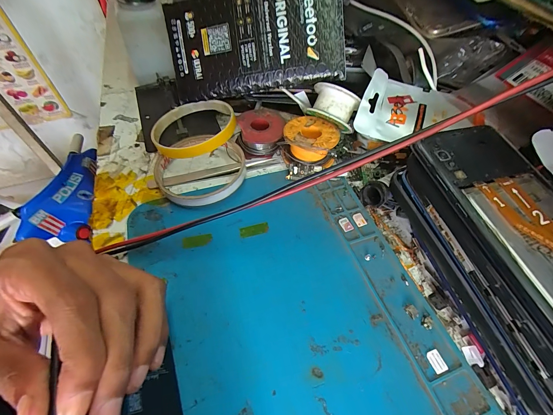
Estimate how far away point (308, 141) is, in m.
0.257
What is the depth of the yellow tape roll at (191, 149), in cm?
26.9
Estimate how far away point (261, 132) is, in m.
0.268
